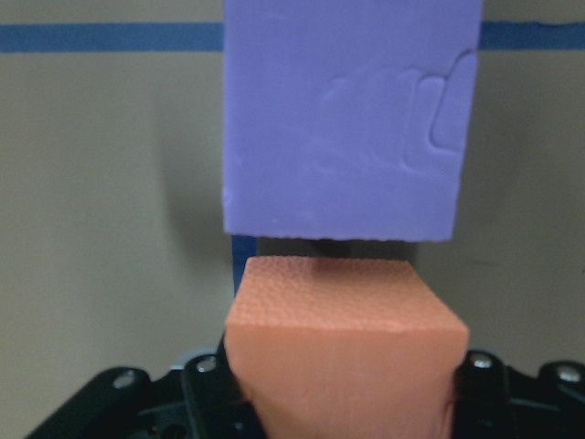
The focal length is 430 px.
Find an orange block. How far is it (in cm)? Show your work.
Pixel: (342, 321)
Endpoints: (226, 347), (466, 347)
Apparent span = 466 - 226 = 240 px
Real span ≈ 5.9 cm
Depth = focal length · real span / apparent span = 430 · 5.9 / 240 = 10.6 cm
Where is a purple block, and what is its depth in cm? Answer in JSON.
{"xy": [352, 120], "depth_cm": 10.2}
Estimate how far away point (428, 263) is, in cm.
17.5
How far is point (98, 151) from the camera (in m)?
0.167
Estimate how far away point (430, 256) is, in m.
0.174
